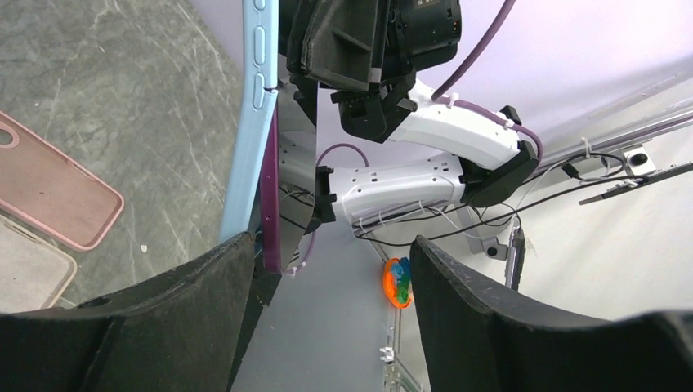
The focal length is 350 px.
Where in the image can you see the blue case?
(255, 114)

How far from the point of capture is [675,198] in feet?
3.082

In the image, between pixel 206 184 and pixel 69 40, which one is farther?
pixel 206 184

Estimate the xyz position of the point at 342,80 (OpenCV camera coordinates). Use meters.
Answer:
(-0.002, -0.062, 0.185)

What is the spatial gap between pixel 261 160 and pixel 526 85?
760 mm

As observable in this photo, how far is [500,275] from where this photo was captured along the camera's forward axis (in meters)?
1.186

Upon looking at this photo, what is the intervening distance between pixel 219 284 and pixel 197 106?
1.735 ft

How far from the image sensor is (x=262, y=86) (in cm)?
11.6

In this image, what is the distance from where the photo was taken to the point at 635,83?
712mm

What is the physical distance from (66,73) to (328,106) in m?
0.475

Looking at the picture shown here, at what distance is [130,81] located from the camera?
0.467 m

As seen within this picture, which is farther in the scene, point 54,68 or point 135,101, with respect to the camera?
point 135,101

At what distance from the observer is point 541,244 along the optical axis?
110.1 cm

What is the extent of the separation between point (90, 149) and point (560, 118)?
33.42 inches

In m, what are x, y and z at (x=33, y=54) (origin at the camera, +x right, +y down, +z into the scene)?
(-0.332, -0.154, 0.372)

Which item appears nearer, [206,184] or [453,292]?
[453,292]

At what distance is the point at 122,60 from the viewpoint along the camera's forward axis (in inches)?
18.46

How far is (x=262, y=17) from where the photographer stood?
0.109 m
